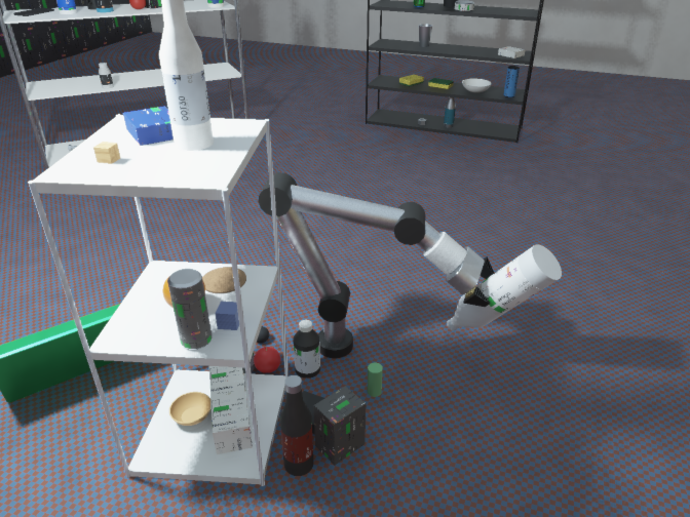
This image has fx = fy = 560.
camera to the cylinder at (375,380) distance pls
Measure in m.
1.268m.

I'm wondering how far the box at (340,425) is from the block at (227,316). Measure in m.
0.316m.

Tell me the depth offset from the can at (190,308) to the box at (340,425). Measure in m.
0.188m.

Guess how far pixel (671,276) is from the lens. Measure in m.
1.705m.

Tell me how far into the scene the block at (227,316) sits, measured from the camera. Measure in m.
0.978m.

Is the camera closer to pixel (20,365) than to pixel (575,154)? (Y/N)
Y.

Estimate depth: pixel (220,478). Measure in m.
1.105m.

